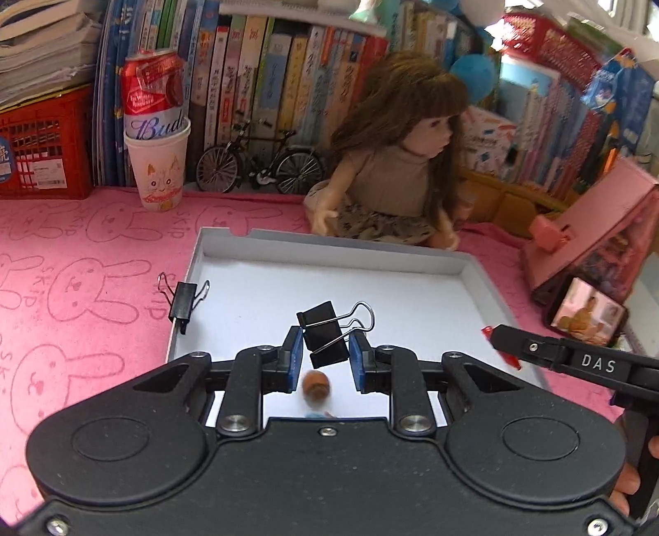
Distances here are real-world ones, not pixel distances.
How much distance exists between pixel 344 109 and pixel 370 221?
0.154 metres

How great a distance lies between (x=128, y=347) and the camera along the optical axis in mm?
190

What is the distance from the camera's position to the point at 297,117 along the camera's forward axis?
1.230 feet

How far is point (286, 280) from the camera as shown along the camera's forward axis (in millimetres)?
282

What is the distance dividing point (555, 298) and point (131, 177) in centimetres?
58.0

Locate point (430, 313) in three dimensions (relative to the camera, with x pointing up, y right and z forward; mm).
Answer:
(-54, 104, 296)

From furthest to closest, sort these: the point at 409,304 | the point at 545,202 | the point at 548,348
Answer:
the point at 545,202 → the point at 409,304 → the point at 548,348

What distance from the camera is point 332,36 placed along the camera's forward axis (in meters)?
0.308

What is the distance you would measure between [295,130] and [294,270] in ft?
0.659

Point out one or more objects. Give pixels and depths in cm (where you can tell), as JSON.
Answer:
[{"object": "red can", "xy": [159, 132], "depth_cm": 25.5}, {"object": "brown nut", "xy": [316, 384], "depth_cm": 19.4}, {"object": "shallow white box", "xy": [325, 243], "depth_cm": 29.6}, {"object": "black binder clip", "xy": [325, 335], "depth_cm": 15.6}, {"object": "red crate", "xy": [41, 144]}, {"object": "doll", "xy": [396, 165], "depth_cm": 32.3}]

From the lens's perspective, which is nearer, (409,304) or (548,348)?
(548,348)

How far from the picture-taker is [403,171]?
1.071 feet

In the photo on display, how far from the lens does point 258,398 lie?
0.230 feet

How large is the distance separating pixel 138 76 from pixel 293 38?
198 mm

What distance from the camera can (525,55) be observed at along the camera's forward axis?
1.227 ft

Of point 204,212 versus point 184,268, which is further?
point 204,212

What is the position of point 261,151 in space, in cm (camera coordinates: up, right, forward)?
(14.2, -8.7, 37.9)

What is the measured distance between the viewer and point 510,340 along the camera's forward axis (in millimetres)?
179
